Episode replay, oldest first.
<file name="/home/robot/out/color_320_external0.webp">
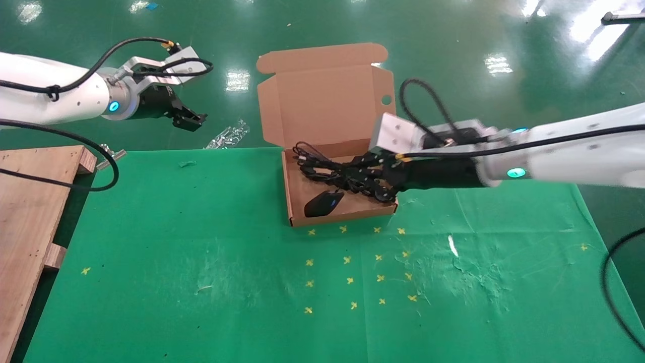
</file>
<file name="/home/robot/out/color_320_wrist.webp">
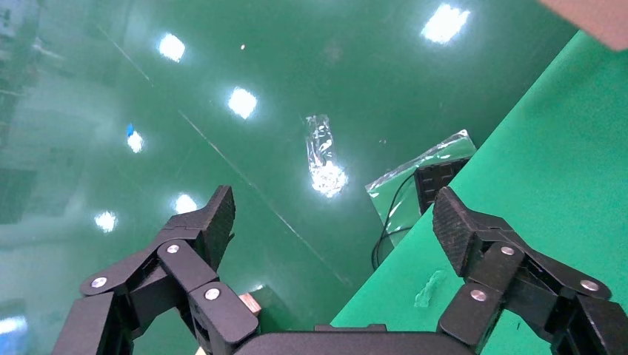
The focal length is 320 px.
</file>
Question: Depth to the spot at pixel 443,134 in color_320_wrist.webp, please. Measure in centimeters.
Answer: 29.8 centimetres

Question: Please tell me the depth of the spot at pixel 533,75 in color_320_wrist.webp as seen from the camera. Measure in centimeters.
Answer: 26.1 centimetres

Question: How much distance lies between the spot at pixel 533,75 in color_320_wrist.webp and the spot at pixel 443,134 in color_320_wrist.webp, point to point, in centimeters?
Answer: 8.3 centimetres

